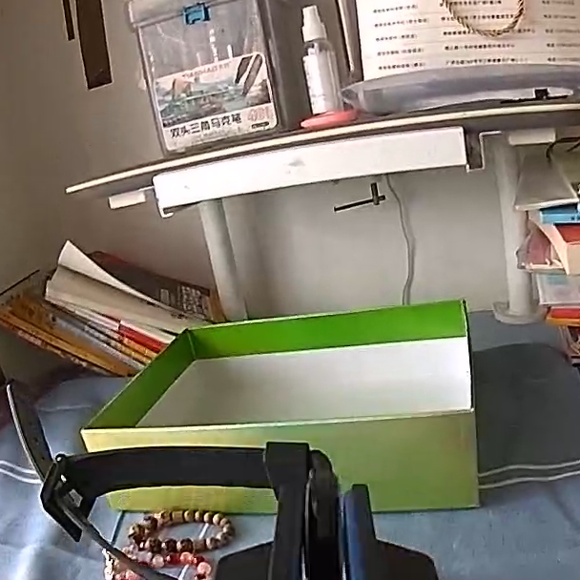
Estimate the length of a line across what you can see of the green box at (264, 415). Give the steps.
Real span: about 31.5 cm
Edge pixels: (87, 426), (473, 403)
Span in the image = sqrt((473 - 87)^2 + (426 - 403)^2) = 387 px
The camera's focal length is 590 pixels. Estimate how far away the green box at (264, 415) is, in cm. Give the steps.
Distance from the camera = focal length * real span / span in the image = 590 * 31.5 / 387 = 48.0 cm
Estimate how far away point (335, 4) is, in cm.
61.0
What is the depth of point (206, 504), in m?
0.404
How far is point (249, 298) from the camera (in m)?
0.787
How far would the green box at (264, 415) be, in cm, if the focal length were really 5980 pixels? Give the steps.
Distance from the camera = focal length * real span / span in the image = 5980 * 31.5 / 387 = 486.7 cm
